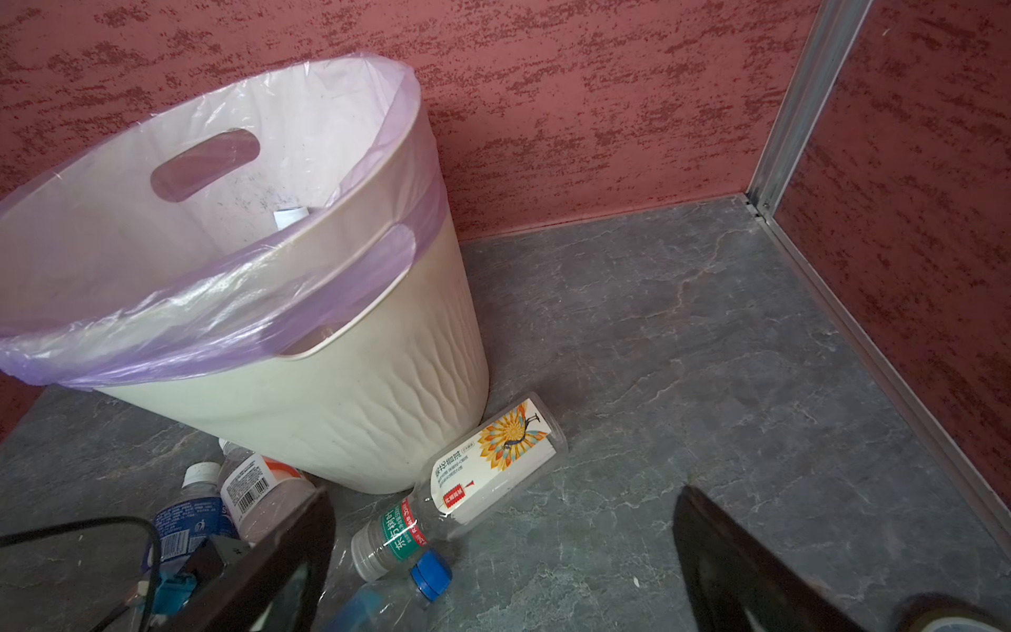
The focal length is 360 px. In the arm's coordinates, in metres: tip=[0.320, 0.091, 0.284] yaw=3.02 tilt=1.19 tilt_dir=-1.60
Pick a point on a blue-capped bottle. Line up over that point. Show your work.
Blue-capped bottle: pixel (387, 606)
Going straight down, the gripper lands at: (564, 594)
Offset right in the image: about -0.151 m
Offset up in the image: about -0.006 m
Image right, in the arm's axes = (cos(yaw), sin(yaw)) = (cos(3.02), sin(3.02)) = (-0.993, 0.121)
Image up, in the arm's axes = (-sin(yaw), cos(yaw)) = (-0.121, -0.993)
Move = offset right * image right + offset up * image up = -0.151 * (-0.993, 0.121) + (-0.006) * (-0.121, -0.993) = (0.151, -0.012) m
Goal = tip + move = (0.320, 0.091) + (0.151, -0.012) = (0.471, 0.079) m
Length of the move = sqrt(0.151^2 + (-0.012)^2) = 0.151 m
Lined up before the move (within 0.02 m)? 0.151 >= 0.02, so no
